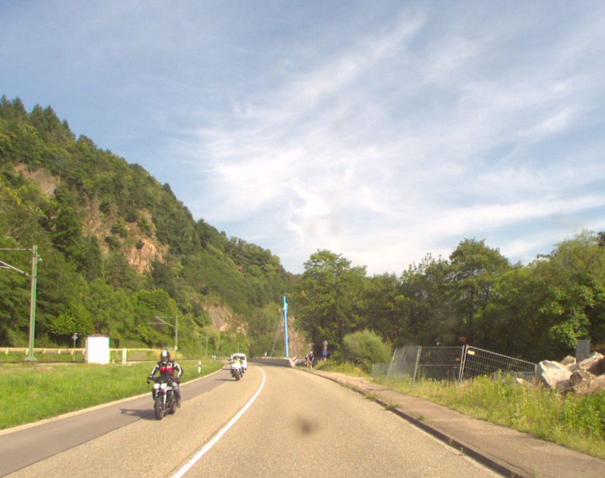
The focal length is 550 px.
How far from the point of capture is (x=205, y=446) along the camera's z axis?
8.91 m

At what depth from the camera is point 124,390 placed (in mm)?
19677

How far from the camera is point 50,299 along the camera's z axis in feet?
210

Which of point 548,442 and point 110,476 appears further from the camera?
point 548,442

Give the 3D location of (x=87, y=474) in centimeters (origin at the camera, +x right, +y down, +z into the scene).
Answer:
(-284, 305, 676)

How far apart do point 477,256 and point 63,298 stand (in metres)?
47.0

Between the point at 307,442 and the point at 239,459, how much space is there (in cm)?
189

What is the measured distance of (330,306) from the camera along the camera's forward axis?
2811 inches

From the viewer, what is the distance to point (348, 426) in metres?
11.3

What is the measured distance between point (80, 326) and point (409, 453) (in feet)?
221

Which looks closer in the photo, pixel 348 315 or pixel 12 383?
pixel 12 383

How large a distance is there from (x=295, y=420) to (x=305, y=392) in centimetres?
1007

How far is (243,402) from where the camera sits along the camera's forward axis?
1763 centimetres

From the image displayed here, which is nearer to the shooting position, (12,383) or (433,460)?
(433,460)

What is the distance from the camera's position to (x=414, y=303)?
61.3m

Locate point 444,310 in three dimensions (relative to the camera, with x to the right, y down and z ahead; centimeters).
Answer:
(1577, 790, 6080)

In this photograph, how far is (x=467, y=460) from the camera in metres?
7.40

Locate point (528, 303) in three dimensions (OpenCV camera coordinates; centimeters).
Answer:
(1767, 508, 4297)

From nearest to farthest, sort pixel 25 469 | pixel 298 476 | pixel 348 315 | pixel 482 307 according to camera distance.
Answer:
1. pixel 298 476
2. pixel 25 469
3. pixel 482 307
4. pixel 348 315

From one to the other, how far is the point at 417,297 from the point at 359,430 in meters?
55.9

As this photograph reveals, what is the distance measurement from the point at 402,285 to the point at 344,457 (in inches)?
2310

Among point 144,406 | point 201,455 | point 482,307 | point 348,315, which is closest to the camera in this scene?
point 201,455

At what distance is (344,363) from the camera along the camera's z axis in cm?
5094
